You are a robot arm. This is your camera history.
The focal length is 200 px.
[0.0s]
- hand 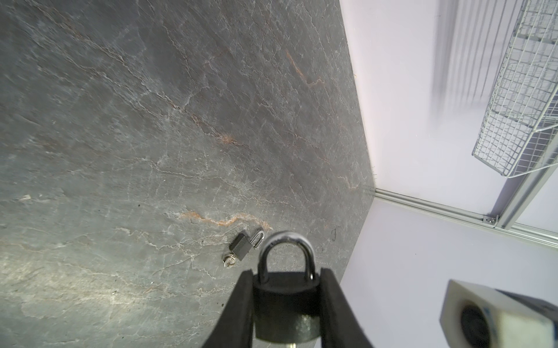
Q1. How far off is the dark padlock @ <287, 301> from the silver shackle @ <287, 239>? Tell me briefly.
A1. ~2.2 centimetres

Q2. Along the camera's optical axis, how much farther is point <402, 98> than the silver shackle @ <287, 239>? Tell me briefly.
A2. 43.2 centimetres behind.

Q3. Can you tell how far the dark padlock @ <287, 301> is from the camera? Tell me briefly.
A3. Estimated at 7.8 centimetres.

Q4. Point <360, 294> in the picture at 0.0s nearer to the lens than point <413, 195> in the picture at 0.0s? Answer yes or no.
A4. Yes.

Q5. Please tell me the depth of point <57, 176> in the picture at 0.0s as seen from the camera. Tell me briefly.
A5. Roughly 15.6 centimetres from the viewpoint.

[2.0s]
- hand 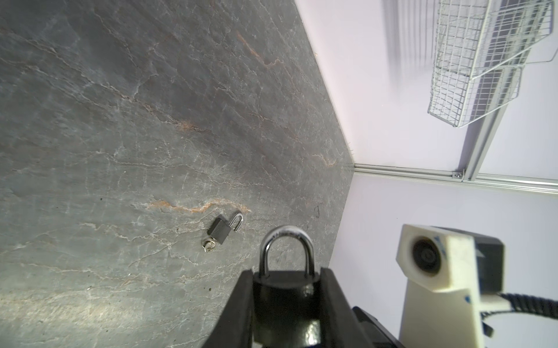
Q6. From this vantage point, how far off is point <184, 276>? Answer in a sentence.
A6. The camera is 28.2 centimetres from point <184, 276>.

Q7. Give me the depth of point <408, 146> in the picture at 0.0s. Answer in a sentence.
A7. Its depth is about 62.9 centimetres.

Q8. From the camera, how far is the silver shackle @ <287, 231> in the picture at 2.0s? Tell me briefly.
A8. 9.1 centimetres.

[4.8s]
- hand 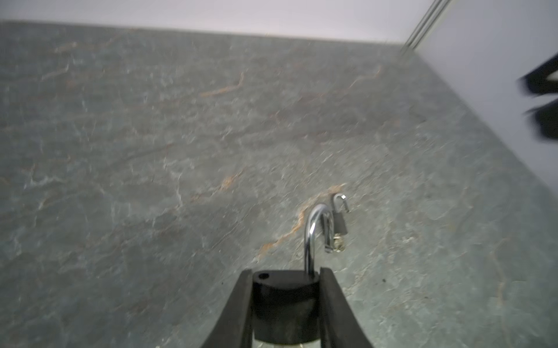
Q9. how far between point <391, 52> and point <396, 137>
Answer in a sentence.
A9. It's about 36.4 centimetres.

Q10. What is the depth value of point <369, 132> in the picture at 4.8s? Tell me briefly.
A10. Roughly 40.0 centimetres.

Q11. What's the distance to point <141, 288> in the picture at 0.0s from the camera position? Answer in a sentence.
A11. It's 21.7 centimetres away.

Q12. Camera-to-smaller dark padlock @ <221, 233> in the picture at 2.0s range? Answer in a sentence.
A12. The depth is 31.5 centimetres.

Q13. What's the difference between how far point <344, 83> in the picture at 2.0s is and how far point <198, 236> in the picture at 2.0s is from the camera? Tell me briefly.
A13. Just about 29.7 centimetres.

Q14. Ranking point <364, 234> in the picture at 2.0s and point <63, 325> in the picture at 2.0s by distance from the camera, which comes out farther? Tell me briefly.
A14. point <364, 234> in the picture at 2.0s

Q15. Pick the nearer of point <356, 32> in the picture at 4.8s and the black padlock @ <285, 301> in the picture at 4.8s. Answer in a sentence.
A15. That's the black padlock @ <285, 301> in the picture at 4.8s.

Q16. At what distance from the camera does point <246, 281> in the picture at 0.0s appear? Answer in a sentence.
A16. It's roughly 8.4 centimetres from the lens.

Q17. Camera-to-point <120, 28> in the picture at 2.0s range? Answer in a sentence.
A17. The depth is 20.1 centimetres.

